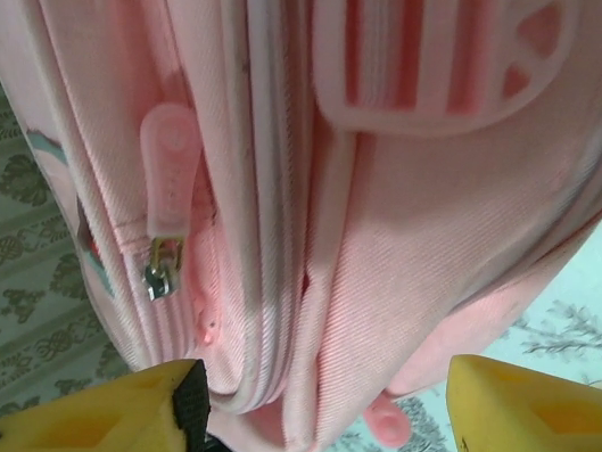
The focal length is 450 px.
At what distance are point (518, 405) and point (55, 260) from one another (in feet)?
2.11

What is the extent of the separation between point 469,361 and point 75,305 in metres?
0.64

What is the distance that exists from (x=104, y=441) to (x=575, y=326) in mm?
133

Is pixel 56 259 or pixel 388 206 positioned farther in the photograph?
pixel 56 259

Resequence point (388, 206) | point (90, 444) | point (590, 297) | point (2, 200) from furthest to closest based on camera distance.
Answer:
1. point (2, 200)
2. point (590, 297)
3. point (388, 206)
4. point (90, 444)

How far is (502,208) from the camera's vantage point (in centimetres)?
8.2

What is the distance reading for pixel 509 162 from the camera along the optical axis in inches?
3.15

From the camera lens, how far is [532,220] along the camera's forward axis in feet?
0.27

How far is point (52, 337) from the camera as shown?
60.4cm

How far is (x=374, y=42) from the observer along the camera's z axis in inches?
2.95

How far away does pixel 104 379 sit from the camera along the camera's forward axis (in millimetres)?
649

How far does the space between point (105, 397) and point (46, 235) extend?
598 mm

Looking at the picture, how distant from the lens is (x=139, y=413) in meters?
0.07

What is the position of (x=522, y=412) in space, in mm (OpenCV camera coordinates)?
(33, 28, 66)

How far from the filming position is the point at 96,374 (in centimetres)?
64.2

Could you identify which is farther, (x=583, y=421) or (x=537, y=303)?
(x=537, y=303)

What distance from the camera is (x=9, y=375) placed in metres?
0.58

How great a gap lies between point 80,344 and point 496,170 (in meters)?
0.66

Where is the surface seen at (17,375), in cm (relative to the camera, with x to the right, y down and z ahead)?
(-35.8, 18.8, 58.1)

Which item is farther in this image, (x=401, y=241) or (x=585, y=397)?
(x=401, y=241)

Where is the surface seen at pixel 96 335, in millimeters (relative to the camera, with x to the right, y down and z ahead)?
(-287, 153, 639)

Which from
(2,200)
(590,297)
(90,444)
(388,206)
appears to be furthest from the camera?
(2,200)

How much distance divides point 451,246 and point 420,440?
0.576 ft
